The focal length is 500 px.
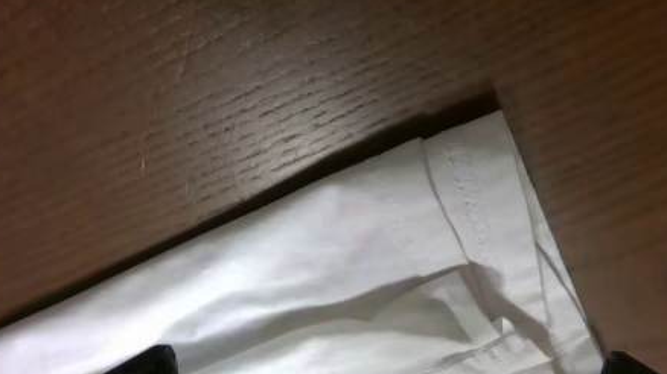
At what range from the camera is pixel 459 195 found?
15.8cm

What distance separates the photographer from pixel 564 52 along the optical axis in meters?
0.14

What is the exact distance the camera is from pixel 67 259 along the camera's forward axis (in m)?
0.19

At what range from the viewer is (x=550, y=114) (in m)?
0.15

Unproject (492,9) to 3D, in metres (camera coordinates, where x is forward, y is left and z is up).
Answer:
(0.136, -0.045, 0.050)

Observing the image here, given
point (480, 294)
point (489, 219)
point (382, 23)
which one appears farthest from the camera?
point (480, 294)

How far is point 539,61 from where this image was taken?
0.468ft

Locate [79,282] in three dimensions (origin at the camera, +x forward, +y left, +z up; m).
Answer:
(0.194, 0.094, -0.036)

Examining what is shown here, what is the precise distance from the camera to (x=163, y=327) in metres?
0.20

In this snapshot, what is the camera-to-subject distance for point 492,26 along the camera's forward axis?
0.14m

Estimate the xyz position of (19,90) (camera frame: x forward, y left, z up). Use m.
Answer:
(0.154, 0.090, 0.028)

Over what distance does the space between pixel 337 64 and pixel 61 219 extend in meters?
0.11

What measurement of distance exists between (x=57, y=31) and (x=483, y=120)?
0.12 meters

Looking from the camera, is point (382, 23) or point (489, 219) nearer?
point (382, 23)

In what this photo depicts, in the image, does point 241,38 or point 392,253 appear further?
point 392,253

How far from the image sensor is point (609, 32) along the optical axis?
0.14m

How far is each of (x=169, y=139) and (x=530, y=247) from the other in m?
0.13

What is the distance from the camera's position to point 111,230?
0.591 ft

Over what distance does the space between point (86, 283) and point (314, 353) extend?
0.09m

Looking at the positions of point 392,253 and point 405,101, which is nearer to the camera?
point 405,101

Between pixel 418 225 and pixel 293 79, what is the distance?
63mm

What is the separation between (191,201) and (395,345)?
10.1 centimetres

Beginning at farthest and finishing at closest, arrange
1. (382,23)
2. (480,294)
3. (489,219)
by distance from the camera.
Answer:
(480,294)
(489,219)
(382,23)
